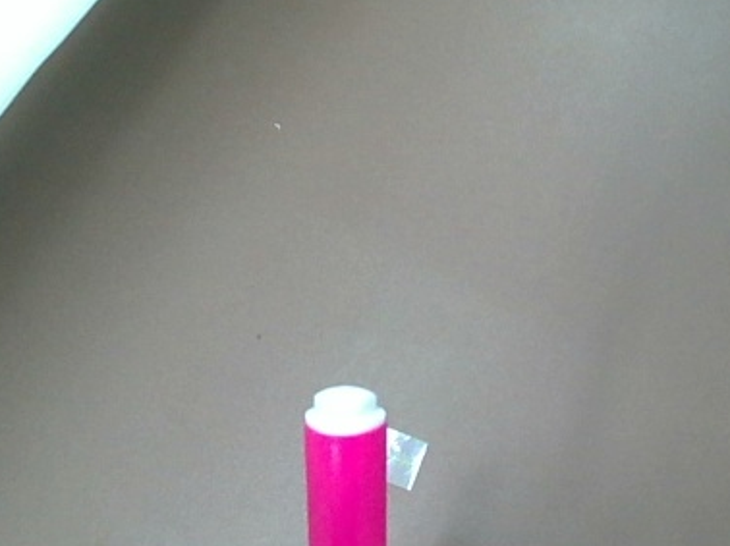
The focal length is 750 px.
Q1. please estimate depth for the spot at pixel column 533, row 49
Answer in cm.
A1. roughly 43.8 cm

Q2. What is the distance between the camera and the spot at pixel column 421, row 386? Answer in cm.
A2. roughly 35.6 cm

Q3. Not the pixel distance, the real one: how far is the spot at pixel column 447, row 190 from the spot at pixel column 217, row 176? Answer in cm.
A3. roughly 12.2 cm

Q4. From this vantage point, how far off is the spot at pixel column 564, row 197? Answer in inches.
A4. roughly 15.6 in

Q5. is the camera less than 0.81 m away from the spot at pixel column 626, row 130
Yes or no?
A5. yes

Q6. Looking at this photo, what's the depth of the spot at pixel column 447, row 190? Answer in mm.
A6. roughly 401 mm

